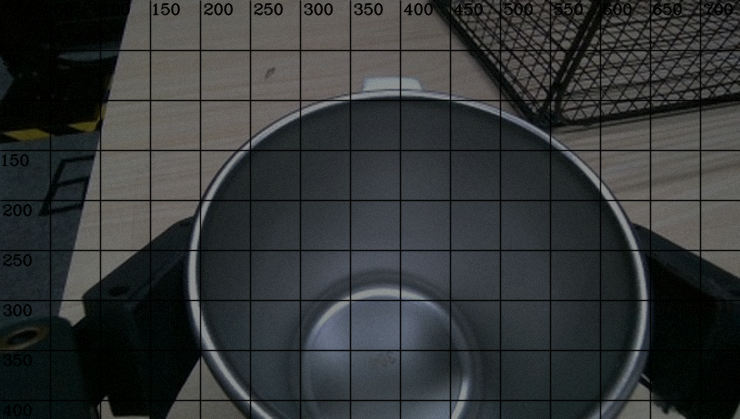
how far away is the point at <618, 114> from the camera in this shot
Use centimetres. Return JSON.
{"value_cm": 27.2}
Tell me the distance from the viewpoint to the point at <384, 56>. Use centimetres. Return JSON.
{"value_cm": 32.0}
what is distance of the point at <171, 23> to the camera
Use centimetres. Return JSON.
{"value_cm": 34.8}
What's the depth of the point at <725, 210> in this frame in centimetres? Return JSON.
{"value_cm": 22.6}
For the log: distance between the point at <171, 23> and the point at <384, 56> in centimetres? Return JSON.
{"value_cm": 20.2}
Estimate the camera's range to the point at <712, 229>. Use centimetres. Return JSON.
{"value_cm": 21.8}
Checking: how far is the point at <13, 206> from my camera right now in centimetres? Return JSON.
{"value_cm": 94.7}
